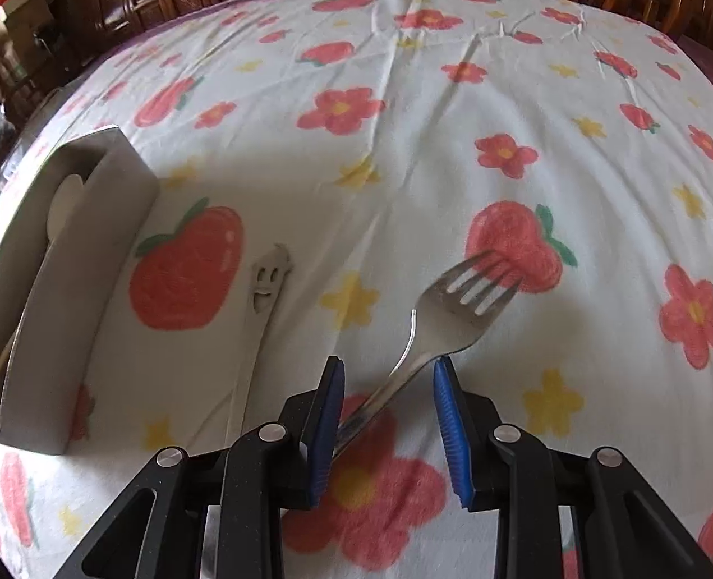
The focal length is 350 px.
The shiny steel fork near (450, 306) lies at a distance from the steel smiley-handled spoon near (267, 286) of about 81 mm.
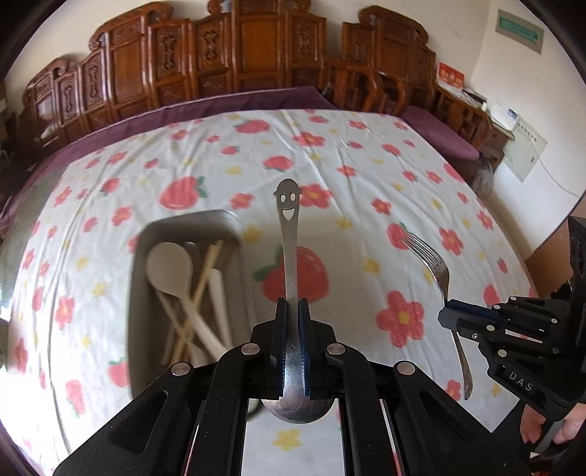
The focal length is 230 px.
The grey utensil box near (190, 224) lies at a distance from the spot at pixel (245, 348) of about 202 mm.
